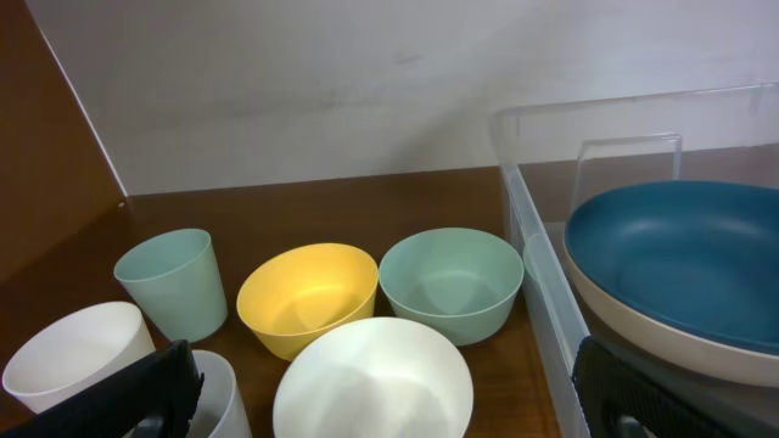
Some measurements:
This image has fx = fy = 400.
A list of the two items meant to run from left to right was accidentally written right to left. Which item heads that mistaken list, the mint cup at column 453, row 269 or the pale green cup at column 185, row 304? the mint cup
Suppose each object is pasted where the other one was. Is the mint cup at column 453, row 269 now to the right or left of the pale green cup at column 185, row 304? left
